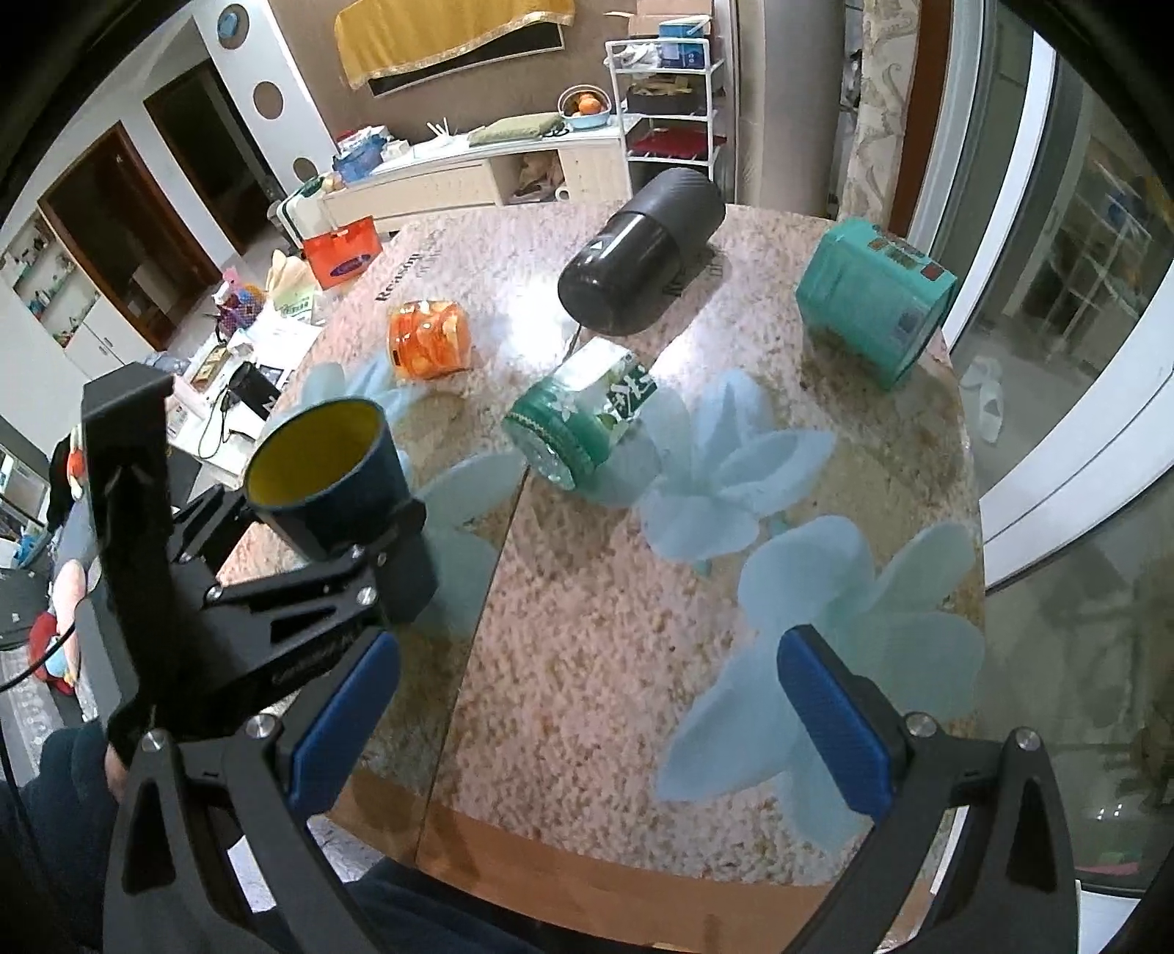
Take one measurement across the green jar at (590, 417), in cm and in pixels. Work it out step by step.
Physical size ≈ 5.6 cm
Opposite edges: (549, 375), (615, 444)
Size in the image = sqrt((615 - 549)^2 + (444 - 375)^2) = 95 px
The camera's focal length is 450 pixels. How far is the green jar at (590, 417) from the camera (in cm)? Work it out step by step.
Distance from the camera = focal length * physical size / size in the image = 450 * 5.6 / 95 = 26.5 cm
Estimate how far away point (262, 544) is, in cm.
32.6
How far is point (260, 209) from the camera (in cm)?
245.0
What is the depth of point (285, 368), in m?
0.84
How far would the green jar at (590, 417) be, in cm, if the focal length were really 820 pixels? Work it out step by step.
Distance from the camera = focal length * physical size / size in the image = 820 * 5.6 / 95 = 48.3 cm
